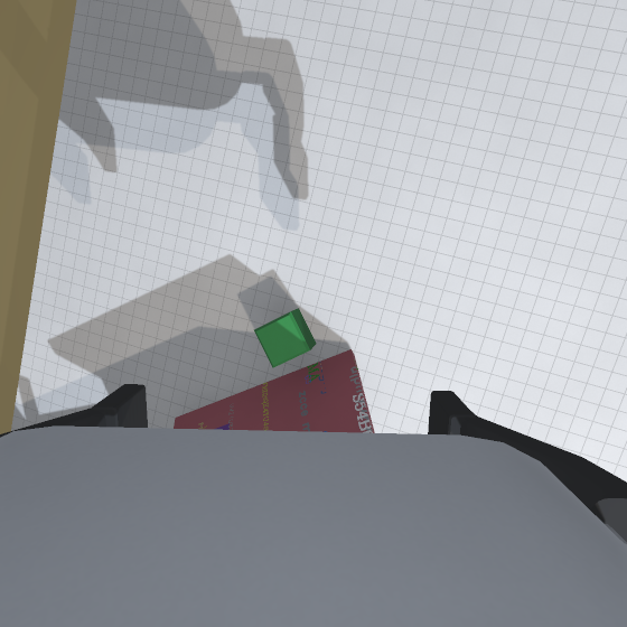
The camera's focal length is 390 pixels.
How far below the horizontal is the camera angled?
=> 79°.
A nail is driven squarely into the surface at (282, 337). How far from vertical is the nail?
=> 0°.
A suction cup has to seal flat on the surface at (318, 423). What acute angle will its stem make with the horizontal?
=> 39°.
